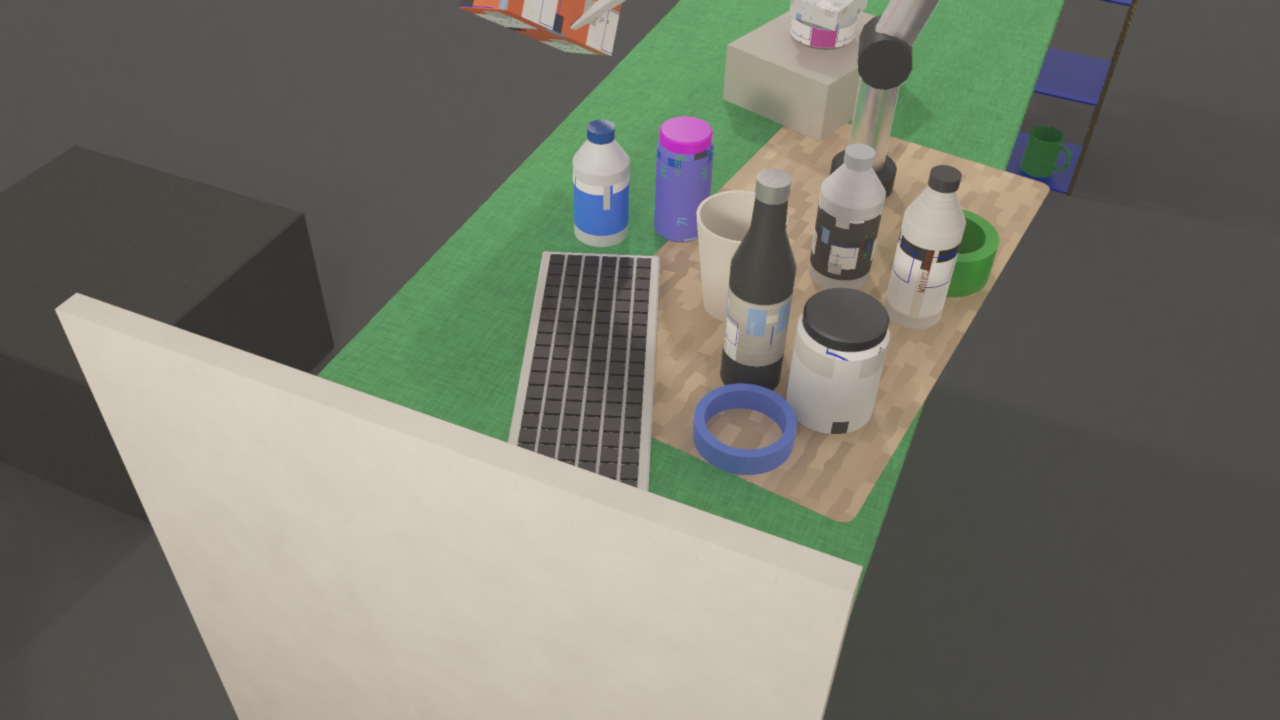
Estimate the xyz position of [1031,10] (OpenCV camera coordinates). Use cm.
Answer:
(61.7, -55.1, 171.3)

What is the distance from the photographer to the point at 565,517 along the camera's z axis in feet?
2.182

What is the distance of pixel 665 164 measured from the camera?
46.23 inches

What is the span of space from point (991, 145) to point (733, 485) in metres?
0.695

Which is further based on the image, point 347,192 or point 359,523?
point 347,192

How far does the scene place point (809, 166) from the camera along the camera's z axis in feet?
4.479

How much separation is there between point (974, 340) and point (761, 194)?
1594 mm

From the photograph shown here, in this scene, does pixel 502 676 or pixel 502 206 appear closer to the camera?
pixel 502 676

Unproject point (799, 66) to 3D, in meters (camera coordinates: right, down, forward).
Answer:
(0.204, -0.375, 1.389)

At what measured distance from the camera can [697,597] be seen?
0.661 meters

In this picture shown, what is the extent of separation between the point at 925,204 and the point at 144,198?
1.633m

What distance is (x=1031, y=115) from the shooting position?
3.111 m

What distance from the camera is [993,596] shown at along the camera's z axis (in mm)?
1886

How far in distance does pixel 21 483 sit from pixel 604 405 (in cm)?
151.8

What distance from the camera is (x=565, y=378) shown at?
3.448 ft

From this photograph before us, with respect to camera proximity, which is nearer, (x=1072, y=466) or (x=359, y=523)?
(x=359, y=523)

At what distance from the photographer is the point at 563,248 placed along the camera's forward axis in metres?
1.230
